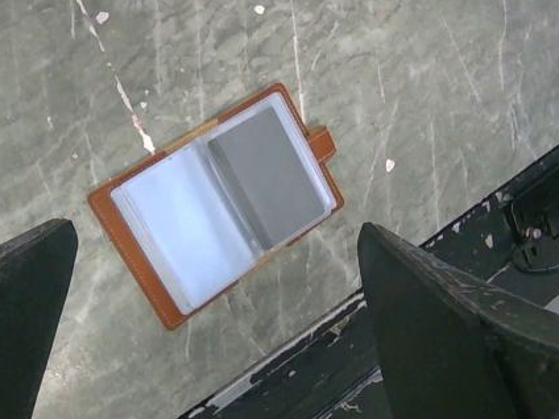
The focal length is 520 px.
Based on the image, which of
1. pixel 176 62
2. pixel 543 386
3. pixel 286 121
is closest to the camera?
pixel 543 386

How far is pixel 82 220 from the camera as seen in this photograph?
0.308 metres

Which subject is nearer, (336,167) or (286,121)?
(286,121)

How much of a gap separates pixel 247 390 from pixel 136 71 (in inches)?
9.03

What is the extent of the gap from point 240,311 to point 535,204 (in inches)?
11.85

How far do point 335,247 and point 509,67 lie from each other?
249mm

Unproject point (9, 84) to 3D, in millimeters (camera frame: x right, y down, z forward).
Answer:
(-157, -72, 284)

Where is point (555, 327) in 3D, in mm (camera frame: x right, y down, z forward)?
(40, 17, 80)

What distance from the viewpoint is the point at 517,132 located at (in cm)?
49.3

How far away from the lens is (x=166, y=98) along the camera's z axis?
0.330 m

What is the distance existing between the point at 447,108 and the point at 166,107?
248 millimetres

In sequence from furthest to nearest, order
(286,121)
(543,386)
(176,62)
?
(286,121), (176,62), (543,386)

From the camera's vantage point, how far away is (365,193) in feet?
1.347

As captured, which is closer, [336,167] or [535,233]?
[336,167]

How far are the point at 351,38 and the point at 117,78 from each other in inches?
7.32

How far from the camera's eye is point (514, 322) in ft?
0.273

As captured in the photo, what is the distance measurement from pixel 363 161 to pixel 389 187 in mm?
33

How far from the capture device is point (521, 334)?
0.077 m

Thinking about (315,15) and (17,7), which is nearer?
(17,7)

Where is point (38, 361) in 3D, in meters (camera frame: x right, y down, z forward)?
(-0.061, 0.038, 0.128)

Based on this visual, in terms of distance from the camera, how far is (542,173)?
508mm

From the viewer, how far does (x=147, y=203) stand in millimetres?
316

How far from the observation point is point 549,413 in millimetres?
70
